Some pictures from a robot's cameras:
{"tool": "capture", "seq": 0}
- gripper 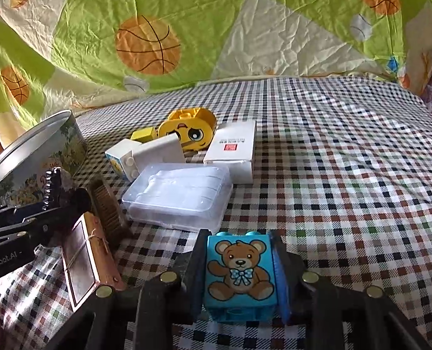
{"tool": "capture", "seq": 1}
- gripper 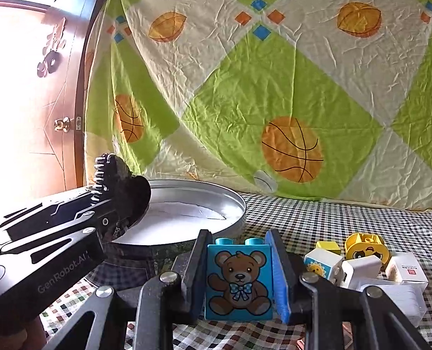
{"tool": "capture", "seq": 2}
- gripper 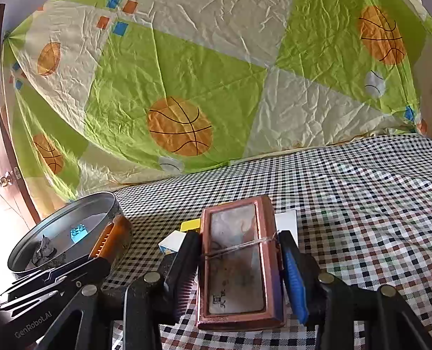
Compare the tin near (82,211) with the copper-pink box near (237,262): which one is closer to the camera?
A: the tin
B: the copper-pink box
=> B: the copper-pink box
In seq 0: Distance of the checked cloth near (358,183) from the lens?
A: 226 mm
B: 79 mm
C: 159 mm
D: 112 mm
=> C: 159 mm
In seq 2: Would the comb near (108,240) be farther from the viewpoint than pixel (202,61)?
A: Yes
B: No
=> B: No
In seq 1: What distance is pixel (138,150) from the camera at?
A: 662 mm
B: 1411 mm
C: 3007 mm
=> A: 662 mm
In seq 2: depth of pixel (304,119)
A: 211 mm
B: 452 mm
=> B: 452 mm
